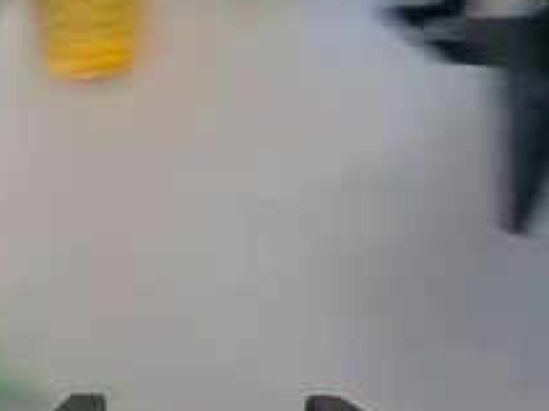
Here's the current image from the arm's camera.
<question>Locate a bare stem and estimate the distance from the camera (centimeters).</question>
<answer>No bare stem in this image</answer>
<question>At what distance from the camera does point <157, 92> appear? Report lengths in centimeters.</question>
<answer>46.0 centimetres</answer>
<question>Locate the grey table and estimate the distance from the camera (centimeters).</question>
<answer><344, 264>, 36.7 centimetres</answer>
